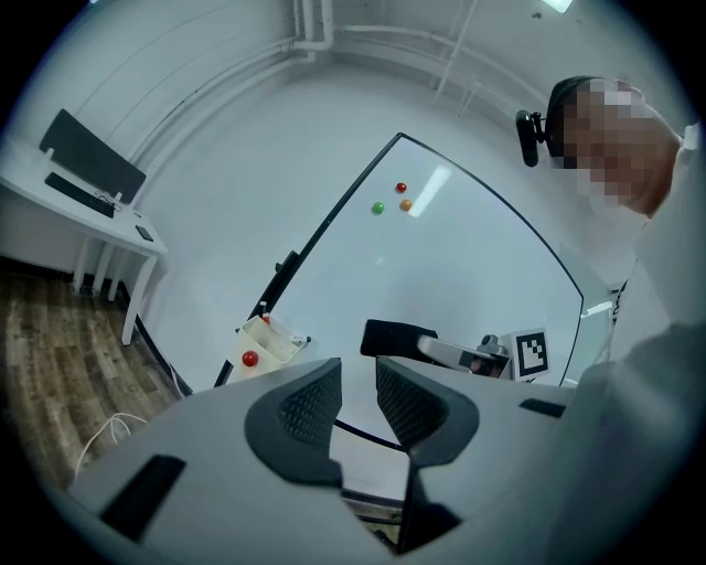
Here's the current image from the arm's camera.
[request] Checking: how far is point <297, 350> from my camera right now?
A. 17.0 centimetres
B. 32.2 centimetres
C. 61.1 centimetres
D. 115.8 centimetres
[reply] B
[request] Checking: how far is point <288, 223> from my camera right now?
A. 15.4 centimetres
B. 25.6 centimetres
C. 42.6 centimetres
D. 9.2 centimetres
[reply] C
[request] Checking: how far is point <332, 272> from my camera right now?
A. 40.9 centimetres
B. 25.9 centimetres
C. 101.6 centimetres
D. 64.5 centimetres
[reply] A
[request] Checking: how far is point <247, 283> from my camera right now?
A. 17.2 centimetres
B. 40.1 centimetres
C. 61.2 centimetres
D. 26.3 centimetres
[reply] B
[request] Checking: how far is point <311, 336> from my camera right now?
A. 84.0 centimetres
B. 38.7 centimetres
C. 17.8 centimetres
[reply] B
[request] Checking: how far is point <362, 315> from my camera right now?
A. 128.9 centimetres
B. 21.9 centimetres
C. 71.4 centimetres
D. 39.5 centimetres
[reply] D
